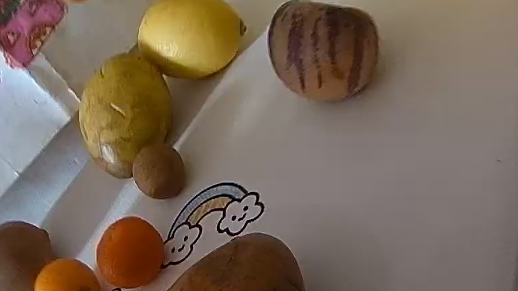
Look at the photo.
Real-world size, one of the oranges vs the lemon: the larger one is the lemon.
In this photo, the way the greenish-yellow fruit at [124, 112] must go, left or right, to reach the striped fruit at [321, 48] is right.
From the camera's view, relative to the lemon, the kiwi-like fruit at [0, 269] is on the left.
